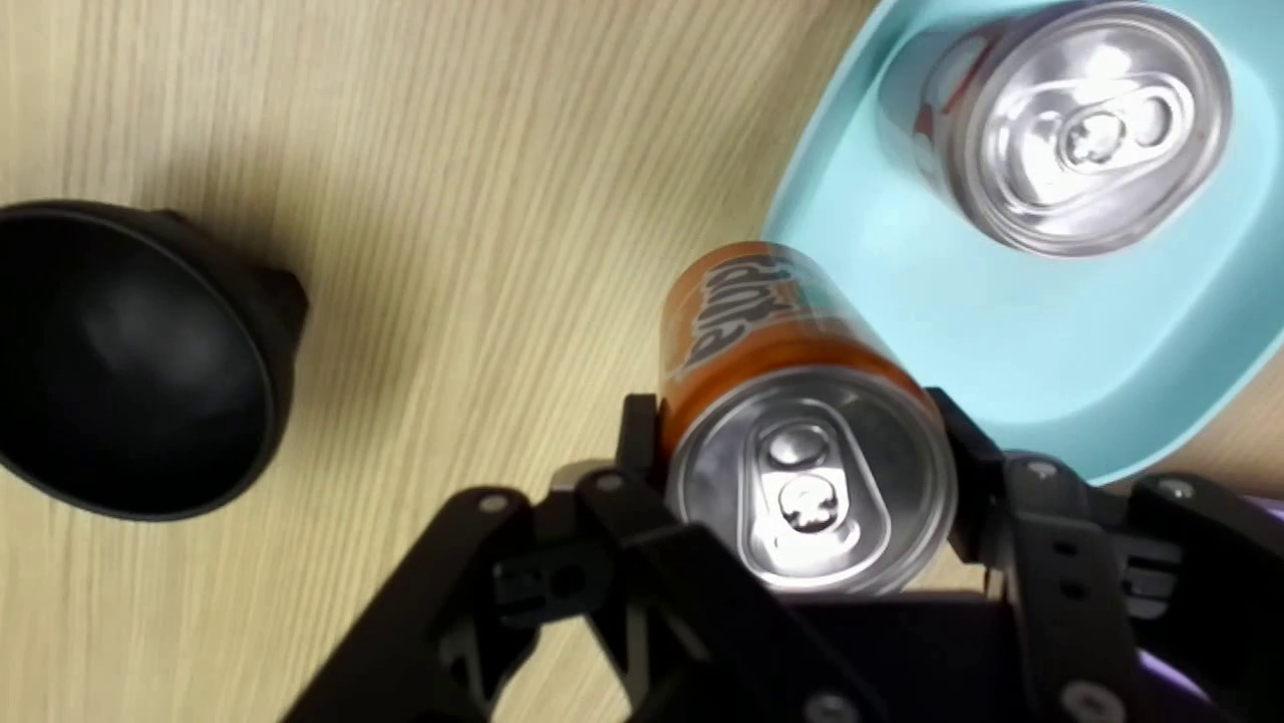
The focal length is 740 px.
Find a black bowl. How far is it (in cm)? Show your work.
Pixel: (131, 363)
Endpoints: (153, 211), (153, 521)
Size in pixels = 521 − 211 = 310 px
Physical size ≈ 11.9 cm
Distance from the camera = focal length × physical size ÷ size in pixels = 740 × 11.9 ÷ 310 = 28.4 cm
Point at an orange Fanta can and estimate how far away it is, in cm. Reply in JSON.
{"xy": [747, 311], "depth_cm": 15.7}
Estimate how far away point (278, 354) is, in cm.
26.5
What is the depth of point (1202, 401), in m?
0.281
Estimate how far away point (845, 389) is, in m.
0.130
